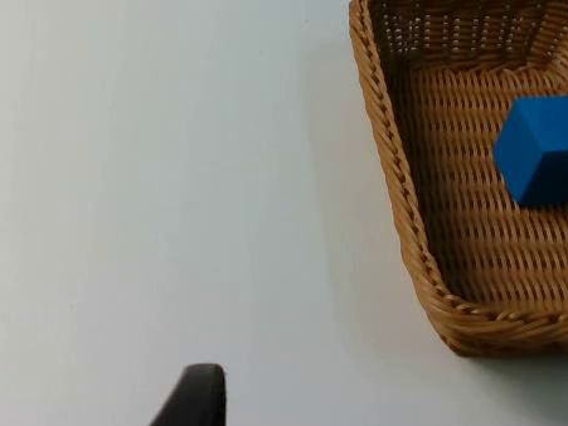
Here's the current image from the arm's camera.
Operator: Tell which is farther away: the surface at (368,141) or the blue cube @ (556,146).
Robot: surface at (368,141)
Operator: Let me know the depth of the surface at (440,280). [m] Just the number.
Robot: 0.406
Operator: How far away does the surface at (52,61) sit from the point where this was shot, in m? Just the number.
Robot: 0.583
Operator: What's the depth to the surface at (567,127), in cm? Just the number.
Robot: 49.0
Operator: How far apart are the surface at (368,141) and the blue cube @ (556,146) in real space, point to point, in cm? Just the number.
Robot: 13.3
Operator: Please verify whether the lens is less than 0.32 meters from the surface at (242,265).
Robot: no
